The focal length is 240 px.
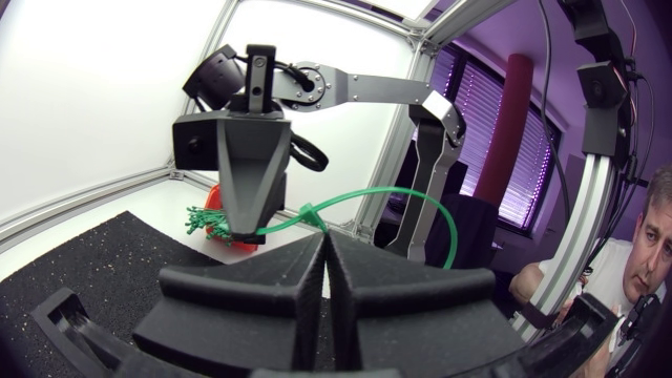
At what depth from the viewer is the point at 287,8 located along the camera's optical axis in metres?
0.696

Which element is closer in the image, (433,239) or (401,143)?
(401,143)

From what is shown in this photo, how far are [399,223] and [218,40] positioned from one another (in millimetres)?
1287

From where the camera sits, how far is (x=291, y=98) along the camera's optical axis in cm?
23.6

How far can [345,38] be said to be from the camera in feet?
2.358

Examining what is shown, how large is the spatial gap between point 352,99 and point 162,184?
714mm

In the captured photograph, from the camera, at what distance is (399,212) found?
152.5 cm

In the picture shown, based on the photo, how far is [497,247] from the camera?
1.357m

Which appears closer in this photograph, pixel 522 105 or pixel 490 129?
pixel 522 105

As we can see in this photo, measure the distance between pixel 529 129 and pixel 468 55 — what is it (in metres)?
1.394

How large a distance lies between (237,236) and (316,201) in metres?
0.733

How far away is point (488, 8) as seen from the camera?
0.369m

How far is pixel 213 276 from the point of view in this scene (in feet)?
0.136

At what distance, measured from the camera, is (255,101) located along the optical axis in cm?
15.1

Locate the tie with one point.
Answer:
[421, 192]

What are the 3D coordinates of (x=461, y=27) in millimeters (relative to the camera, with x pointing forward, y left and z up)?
(514, -390, 414)

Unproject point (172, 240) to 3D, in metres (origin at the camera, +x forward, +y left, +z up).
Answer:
(0.416, 0.327, -0.148)

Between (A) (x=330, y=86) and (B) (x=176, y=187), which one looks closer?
(A) (x=330, y=86)
